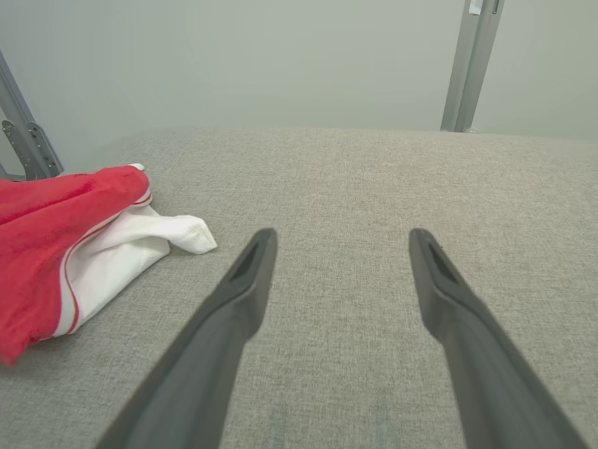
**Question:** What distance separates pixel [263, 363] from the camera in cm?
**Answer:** 17

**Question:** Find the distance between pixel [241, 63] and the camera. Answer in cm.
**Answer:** 67

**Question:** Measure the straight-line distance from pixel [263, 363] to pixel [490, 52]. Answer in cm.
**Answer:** 70

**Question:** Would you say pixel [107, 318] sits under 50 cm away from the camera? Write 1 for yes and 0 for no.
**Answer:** 1

